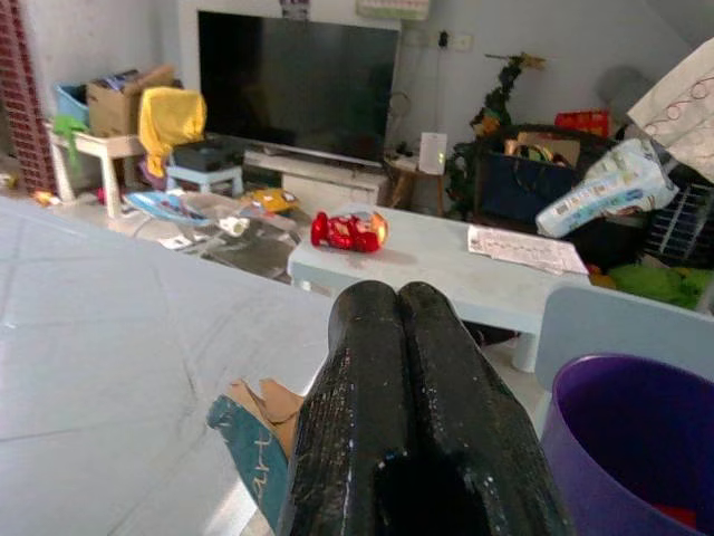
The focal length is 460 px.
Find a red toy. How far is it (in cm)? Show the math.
Position in the image: (353, 233)
Endpoints: (311, 232), (387, 232)
Apparent span = 387 - 311 = 76 px
Actual span ~ 18.1 cm
Distance = focal length * actual span / apparent span = 460 * 18.1 / 76 = 109.6 cm
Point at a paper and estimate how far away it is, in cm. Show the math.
Position in the image: (543, 254)
Endpoints: (468, 239), (581, 262)
Apparent span = sqrt((581 - 468)**2 + (262 - 239)**2) = 115 px
Actual span ~ 30.1 cm
Distance = focal length * actual span / apparent span = 460 * 30.1 / 115 = 120.4 cm
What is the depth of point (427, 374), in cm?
6.5
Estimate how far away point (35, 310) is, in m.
0.367
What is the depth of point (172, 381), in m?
0.311
